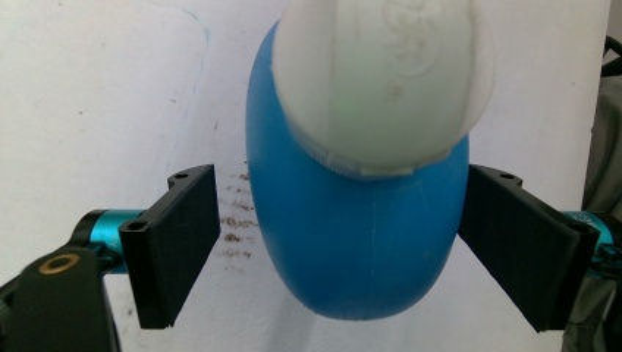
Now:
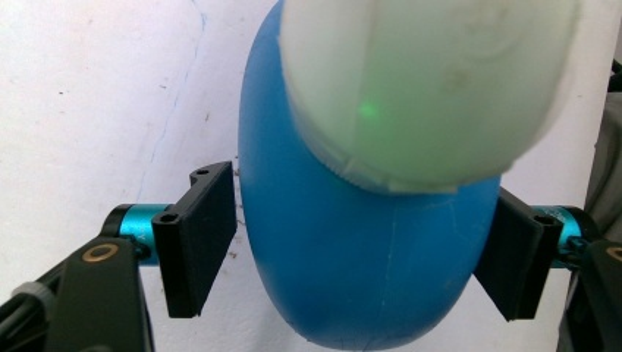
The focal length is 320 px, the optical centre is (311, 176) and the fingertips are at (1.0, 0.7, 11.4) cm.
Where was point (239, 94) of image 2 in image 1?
[245, 103]
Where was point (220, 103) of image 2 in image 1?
[228, 112]
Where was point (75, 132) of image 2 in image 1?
[95, 148]
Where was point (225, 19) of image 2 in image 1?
[227, 33]
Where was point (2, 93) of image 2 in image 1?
[27, 116]
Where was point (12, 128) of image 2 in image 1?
[38, 148]
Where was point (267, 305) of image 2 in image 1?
[281, 300]
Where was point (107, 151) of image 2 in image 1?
[126, 164]
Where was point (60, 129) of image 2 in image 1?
[82, 146]
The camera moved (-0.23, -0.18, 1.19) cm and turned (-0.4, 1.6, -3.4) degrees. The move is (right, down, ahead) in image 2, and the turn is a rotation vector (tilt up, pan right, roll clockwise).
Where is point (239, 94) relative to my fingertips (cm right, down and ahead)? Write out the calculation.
In image 1: (245, 103)
Lens distortion: small
Corrected for the turn = (245, 103) rotated by (0.4, -1.6, 3.4) degrees = (240, 96)
Disparity in y = 96 - 94 = 2 px, too small to triangulate
Depth by eye ≈ 22.8 cm
Right of the camera = (x - centre x) × depth / focal length = (239 - 311) × 22.8 / 320 = -5.1 cm
Down from the camera = (y - centre y) × depth / focal length = (94 - 176) × 22.8 / 320 = -5.8 cm
Offset = (right, down, depth) - fingertips = (-5.1, -5.8, 22.8) - (1.0, 0.7, 11.4) = (-6.1, -6.5, 11.4) cm
Between the fingers? no
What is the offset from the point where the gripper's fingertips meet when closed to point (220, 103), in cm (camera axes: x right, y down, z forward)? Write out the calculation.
In image 1: (228, 112)
Lens distortion: small
Corrected for the turn = (228, 112) rotated by (0.4, -1.6, 3.4) degrees = (222, 104)
Disparity in x = 222 - 220 = 2 px, too small to triangulate
Depth by eye ≈ 22.7 cm
Right of the camera = (x - centre x) × depth / focal length = (220 - 311) × 22.7 / 320 = -6.5 cm
Down from the camera = (y - centre y) × depth / focal length = (103 - 176) × 22.7 / 320 = -5.2 cm
Offset = (right, down, depth) - fingertips = (-6.5, -5.2, 22.7) - (1.0, 0.7, 11.4) = (-7.5, -5.9, 11.3) cm
Between the fingers? no
